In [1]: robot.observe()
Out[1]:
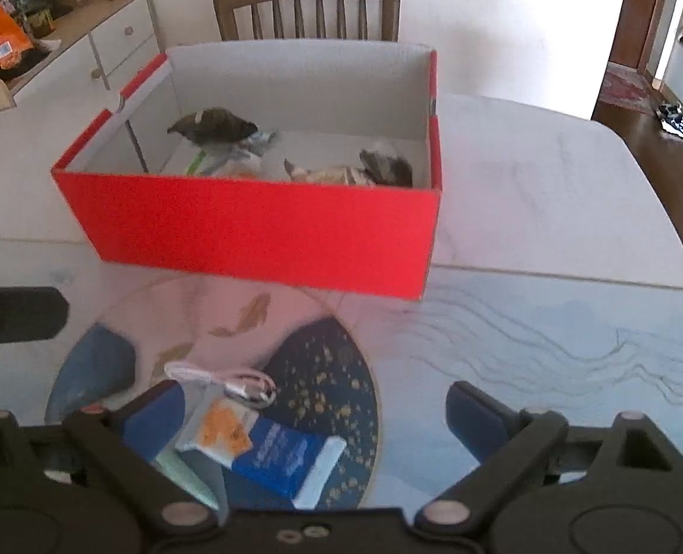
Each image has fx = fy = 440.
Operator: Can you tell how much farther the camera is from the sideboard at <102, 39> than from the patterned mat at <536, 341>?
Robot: The sideboard at <102, 39> is more remote from the camera than the patterned mat at <536, 341> by 518 millimeters.
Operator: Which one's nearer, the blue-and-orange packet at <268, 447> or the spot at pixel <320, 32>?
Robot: From the camera's viewpoint, the closer of the blue-and-orange packet at <268, 447> and the spot at pixel <320, 32> is the blue-and-orange packet at <268, 447>.
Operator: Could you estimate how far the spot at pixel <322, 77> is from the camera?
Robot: Judging by eye, the spot at pixel <322, 77> is 403 millimeters from the camera.
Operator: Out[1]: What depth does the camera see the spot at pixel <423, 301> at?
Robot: The distance from the camera to the spot at pixel <423, 301> is 325 millimeters.
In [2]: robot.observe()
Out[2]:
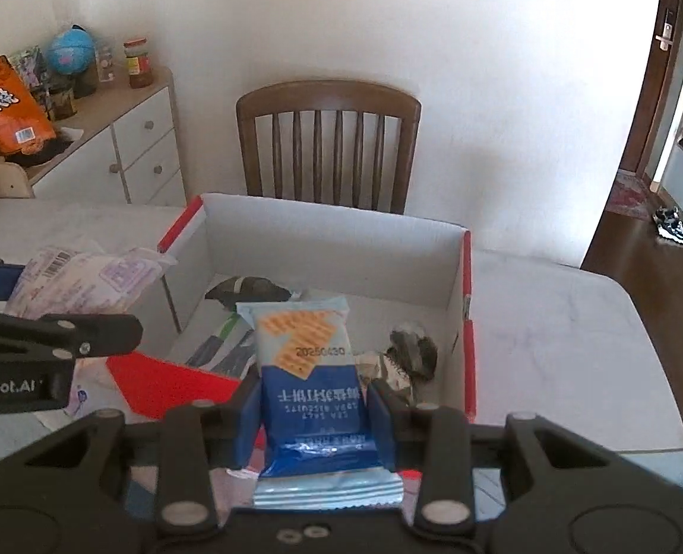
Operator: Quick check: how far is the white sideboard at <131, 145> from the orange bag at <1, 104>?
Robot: Measured in 3D, the distance from the white sideboard at <131, 145> to the orange bag at <1, 104> is 416 millimeters.
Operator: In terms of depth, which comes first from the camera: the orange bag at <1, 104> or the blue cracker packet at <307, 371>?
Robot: Between the blue cracker packet at <307, 371> and the orange bag at <1, 104>, the nearer to the camera turns out to be the blue cracker packet.
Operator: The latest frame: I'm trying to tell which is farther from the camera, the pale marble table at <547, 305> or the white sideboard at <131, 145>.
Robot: Comparing the white sideboard at <131, 145> and the pale marble table at <547, 305>, the more distant object is the white sideboard.
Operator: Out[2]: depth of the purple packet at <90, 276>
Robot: The distance between the lens and the purple packet at <90, 276> is 166 millimeters.
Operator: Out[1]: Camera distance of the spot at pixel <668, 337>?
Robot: The depth of the spot at pixel <668, 337> is 296 millimeters.
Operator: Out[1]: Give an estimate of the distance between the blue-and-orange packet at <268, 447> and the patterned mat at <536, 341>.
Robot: The patterned mat at <536, 341> lies at a distance from the blue-and-orange packet at <268, 447> of about 202 millimeters.
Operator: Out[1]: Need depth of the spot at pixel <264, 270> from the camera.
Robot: Seen from the camera, the spot at pixel <264, 270> lies at a depth of 325 millimeters.
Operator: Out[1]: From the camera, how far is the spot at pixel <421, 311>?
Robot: The range from the camera to the spot at pixel <421, 311> is 320 millimeters.
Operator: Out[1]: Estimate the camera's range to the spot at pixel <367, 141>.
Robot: The spot at pixel <367, 141> appears at a camera distance of 445 millimeters.
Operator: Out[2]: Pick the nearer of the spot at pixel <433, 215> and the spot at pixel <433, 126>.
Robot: Comparing the spot at pixel <433, 215> with the spot at pixel <433, 126>, the nearer to the camera is the spot at pixel <433, 126>.
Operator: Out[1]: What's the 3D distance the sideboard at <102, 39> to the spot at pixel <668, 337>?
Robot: The sideboard at <102, 39> and the spot at pixel <668, 337> are 1161 millimeters apart.
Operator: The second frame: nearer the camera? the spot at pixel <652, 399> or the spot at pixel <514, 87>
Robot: Of the spot at pixel <652, 399> and the spot at pixel <514, 87>, the camera is closer to the spot at pixel <652, 399>.
